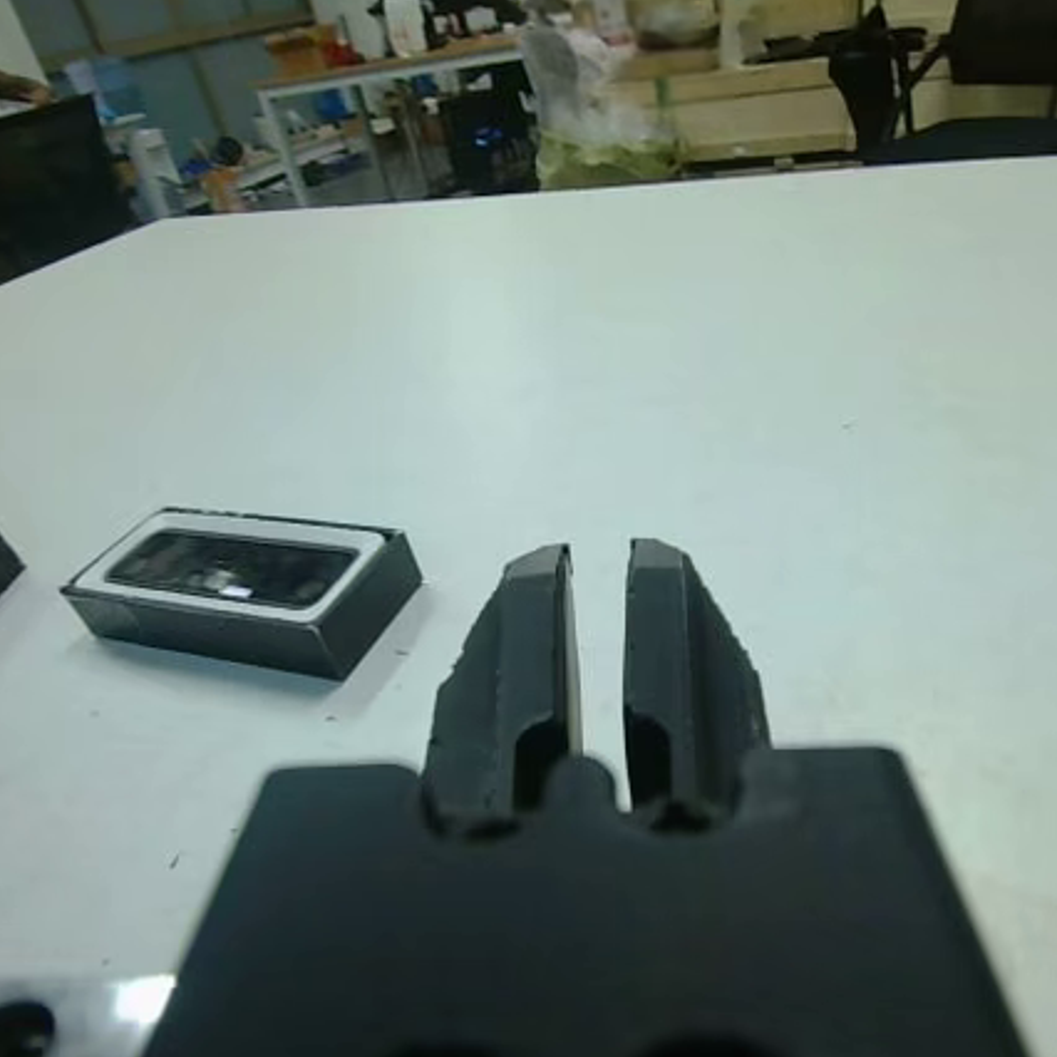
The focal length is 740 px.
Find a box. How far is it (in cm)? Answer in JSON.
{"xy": [291, 594], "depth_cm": 22.0}
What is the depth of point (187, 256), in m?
0.693
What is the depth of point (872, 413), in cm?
29.5
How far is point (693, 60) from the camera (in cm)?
248.8
